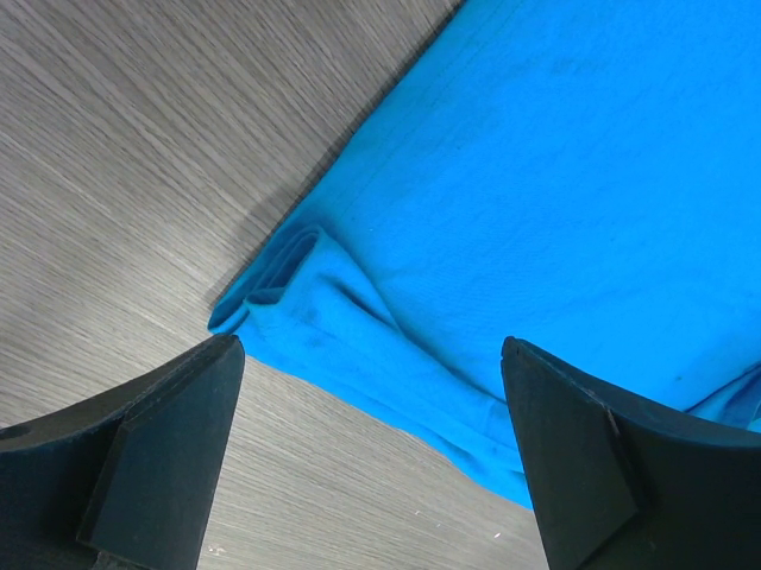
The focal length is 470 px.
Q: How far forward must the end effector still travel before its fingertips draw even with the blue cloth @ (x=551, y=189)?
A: roughly 11.8 cm
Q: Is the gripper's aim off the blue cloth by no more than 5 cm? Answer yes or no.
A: no
